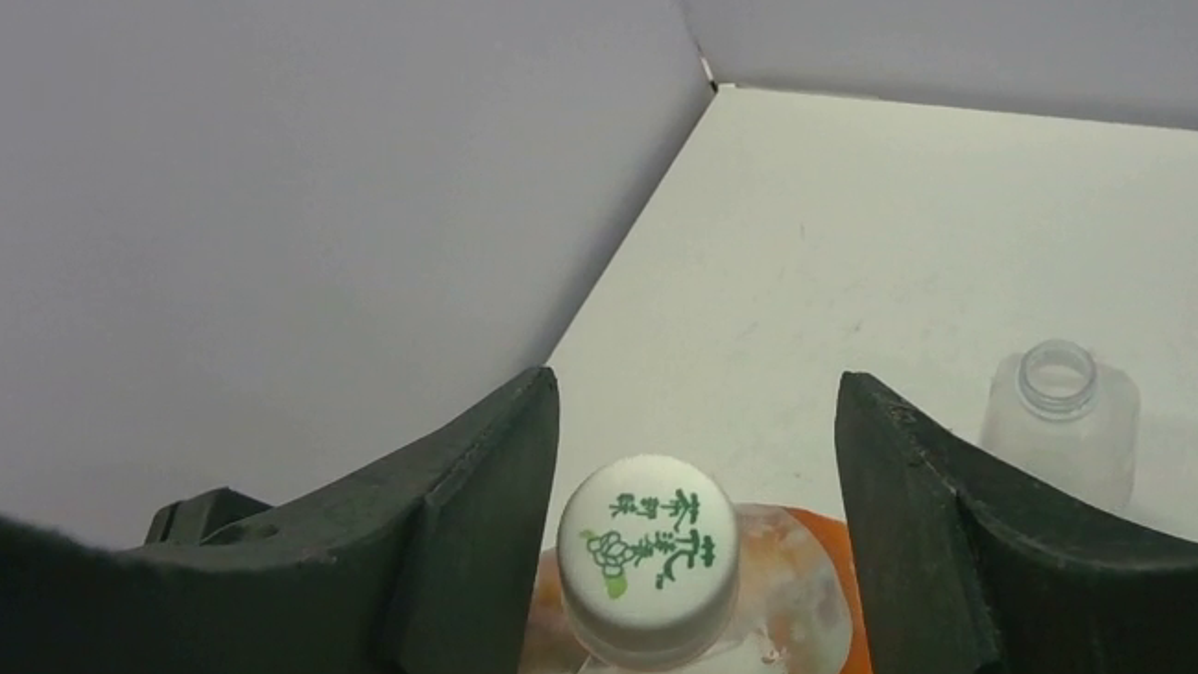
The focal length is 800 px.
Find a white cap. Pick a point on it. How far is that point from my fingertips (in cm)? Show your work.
Where the fingertips would meet: pixel (693, 385), depth ~ 14.9 cm
White cap: pixel (648, 527), depth ~ 12.2 cm
Forward = object depth - fingertip depth = 12.2 - 14.9 = -2.7 cm
Right of the fingertips ~ -0.6 cm
Down from the fingertips ~ 1.8 cm
Total distance = sqrt(forward**2 + right**2 + down**2) = sqrt((-2.7)**2 + (-0.6)**2 + 1.8**2) = 3.3 cm
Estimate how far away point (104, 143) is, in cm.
45.8
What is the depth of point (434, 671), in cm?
8.3
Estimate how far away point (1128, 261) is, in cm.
66.9
